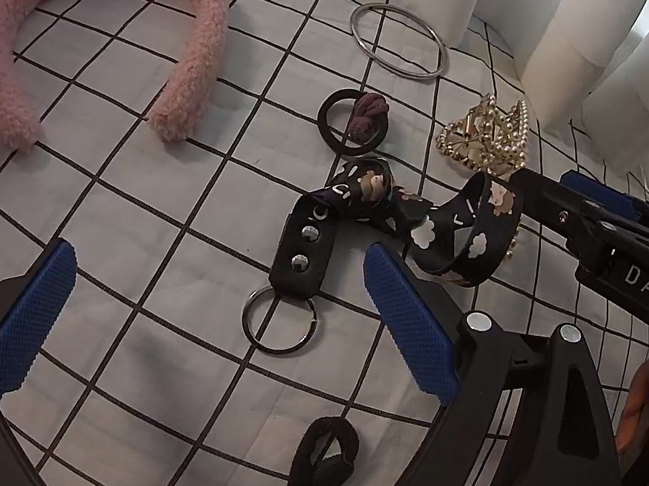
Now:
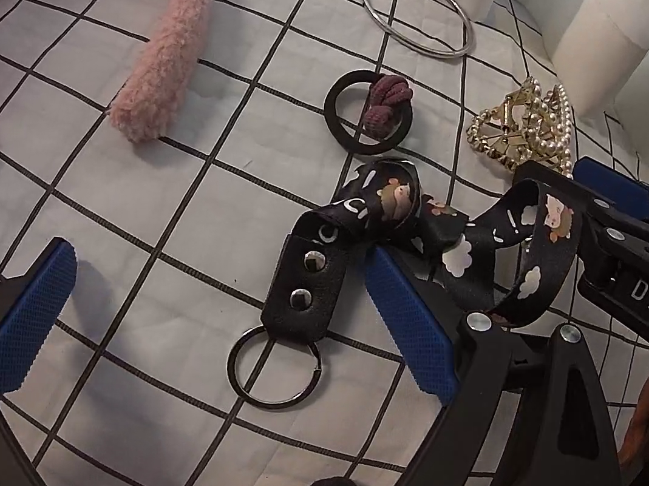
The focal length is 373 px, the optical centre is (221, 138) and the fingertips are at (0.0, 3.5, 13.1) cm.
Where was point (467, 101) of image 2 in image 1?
[438, 114]
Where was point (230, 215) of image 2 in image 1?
[243, 199]
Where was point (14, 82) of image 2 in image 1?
[58, 90]
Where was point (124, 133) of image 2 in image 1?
[160, 134]
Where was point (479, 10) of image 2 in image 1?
[453, 37]
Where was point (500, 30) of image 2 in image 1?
[472, 54]
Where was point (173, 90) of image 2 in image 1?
[198, 101]
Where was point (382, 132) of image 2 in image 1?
[363, 138]
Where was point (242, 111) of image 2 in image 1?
[252, 120]
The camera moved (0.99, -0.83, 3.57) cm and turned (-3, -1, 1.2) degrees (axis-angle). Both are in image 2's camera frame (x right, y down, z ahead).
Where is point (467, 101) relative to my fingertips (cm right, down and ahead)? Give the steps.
Same point in image 1: (438, 114)
Lens distortion: too large to triangulate
Depth ≈ 15.3 cm
Right of the camera ≈ 12.1 cm
Down from the camera ≈ -1.8 cm
Offset = (right, down, depth) - fingertips = (12.1, -1.8, 15.3) - (0.0, 3.5, 13.1) = (12.1, -5.3, 2.2) cm
Would closing now pinch that exact spot? no
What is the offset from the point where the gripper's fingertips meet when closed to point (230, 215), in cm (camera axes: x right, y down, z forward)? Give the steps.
Same point in image 1: (243, 199)
Lens distortion: small
With the camera's turn undone = (243, 199) rotated by (3, 1, -1.2) degrees = (250, 179)
Disparity in y = 179 - 215 = -36 px
Pixels from centre = 179 - 138 = 41 px
Depth = (focal length · move down - pixels from centre · move ahead) / disparity = (373 · (-0.83) - 41 · 3.57) / (-36) = (-309.59 - 146.37) / (-36) = -455.96 / (-36) = 12.7 cm
Right of the camera = (x - centre x) · depth / focal length = (230 - 221) · 12.7 / 373 = 0.3 cm
Down from the camera = (y - centre y) · depth / focal length = (215 - 138) · 12.7 / 373 = 2.6 cm
Offset = (right, down, depth) - fingertips = (0.3, 2.6, 12.7) - (0.0, 3.5, 13.1) = (0.3, -0.9, -0.4) cm
Would closing now pinch that exact spot? yes
